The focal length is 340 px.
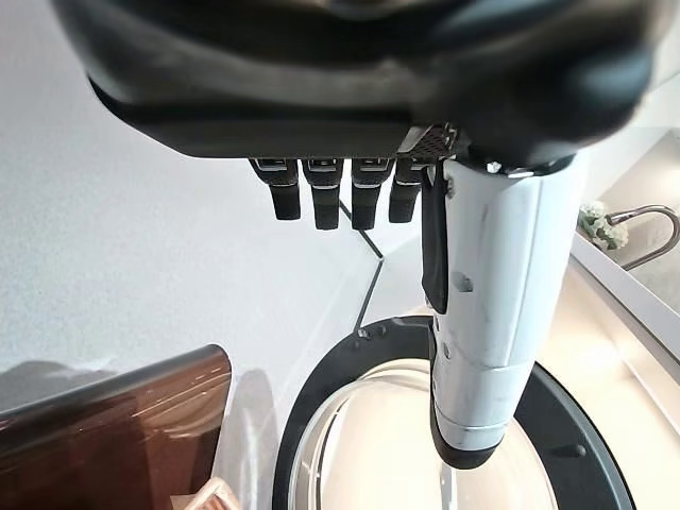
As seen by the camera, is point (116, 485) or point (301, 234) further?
point (301, 234)

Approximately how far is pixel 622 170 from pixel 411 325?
4.719 ft

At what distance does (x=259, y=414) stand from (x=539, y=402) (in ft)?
2.055

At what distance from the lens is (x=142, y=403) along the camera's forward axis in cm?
29.9

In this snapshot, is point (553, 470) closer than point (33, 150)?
Yes

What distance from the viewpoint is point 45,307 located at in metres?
0.536

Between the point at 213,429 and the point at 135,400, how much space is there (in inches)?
4.36

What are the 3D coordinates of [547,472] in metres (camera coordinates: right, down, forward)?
(0.175, 0.196, 0.302)

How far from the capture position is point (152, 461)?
316 millimetres

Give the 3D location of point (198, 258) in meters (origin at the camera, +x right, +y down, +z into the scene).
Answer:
(-0.370, 0.020, 0.834)

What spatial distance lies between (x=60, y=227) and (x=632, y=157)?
6.101 feet

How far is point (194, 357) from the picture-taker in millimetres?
355

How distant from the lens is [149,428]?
0.308m

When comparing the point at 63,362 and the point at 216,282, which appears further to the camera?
the point at 216,282

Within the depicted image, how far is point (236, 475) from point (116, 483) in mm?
442

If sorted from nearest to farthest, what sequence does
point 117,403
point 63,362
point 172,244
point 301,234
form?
1. point 117,403
2. point 63,362
3. point 172,244
4. point 301,234

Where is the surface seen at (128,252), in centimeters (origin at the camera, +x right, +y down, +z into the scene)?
(-45.1, 0.3, 69.6)

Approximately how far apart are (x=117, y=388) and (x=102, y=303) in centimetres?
41.2

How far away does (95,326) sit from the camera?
0.581 metres

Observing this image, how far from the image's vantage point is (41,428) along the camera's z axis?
0.235 meters

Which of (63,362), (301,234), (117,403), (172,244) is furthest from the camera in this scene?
(301,234)

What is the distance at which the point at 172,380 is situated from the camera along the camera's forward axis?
322 millimetres

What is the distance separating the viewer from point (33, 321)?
515 mm
